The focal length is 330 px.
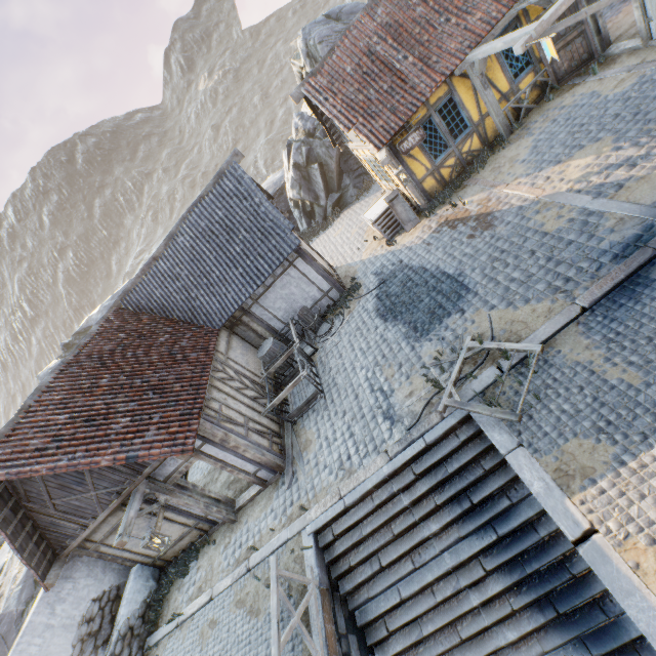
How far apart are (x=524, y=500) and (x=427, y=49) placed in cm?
1251

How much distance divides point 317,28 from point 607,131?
15889 millimetres

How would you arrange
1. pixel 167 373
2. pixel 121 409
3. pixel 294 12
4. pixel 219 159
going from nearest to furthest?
pixel 121 409, pixel 167 373, pixel 219 159, pixel 294 12

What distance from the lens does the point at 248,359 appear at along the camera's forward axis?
12.0 metres

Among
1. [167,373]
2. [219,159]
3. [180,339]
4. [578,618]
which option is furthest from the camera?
[219,159]

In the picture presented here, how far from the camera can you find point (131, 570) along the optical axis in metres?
10.0

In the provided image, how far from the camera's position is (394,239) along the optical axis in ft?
41.8

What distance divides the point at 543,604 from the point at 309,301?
33.3ft

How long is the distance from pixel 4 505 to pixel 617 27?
21.4 m

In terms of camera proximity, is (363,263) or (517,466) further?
(363,263)

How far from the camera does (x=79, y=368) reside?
9453 millimetres

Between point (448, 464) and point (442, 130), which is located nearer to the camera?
point (448, 464)

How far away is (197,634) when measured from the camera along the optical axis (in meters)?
7.95

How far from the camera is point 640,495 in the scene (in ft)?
13.4

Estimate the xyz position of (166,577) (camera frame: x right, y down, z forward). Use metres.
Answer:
(-4.88, 7.55, 9.92)

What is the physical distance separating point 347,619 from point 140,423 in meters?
6.02

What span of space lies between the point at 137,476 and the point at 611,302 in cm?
1058

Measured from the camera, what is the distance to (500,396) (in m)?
6.09

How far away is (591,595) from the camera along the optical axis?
5109 mm

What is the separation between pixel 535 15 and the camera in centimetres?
988

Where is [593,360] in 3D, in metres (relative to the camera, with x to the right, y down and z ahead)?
(4.33, 0.53, 5.34)

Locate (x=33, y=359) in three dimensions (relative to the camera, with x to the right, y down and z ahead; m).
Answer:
(-71.76, 7.61, 79.88)

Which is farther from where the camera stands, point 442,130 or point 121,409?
point 442,130
